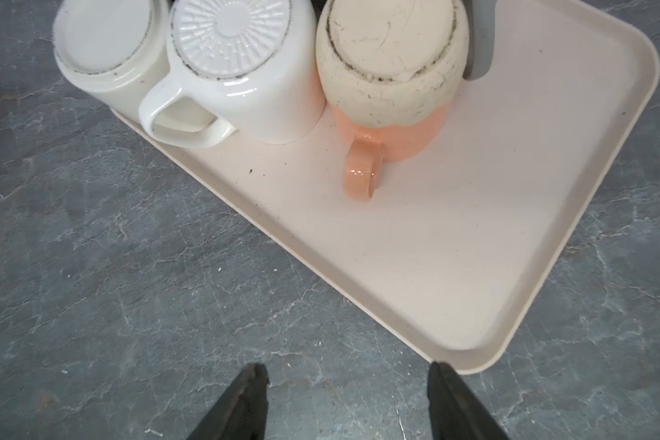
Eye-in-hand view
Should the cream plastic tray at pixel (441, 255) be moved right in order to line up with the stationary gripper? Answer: No.
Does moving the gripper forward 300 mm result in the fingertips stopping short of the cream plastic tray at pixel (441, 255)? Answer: No.
